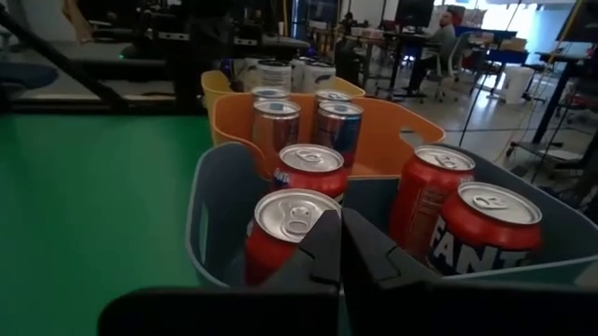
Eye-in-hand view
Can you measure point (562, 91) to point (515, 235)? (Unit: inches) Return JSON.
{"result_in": 173.1}
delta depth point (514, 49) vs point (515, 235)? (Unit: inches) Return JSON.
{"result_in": 179.9}
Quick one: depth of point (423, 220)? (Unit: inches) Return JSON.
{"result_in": 10.9}
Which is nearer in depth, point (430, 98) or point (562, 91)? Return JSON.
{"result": "point (562, 91)"}
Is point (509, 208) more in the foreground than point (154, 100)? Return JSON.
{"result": true}
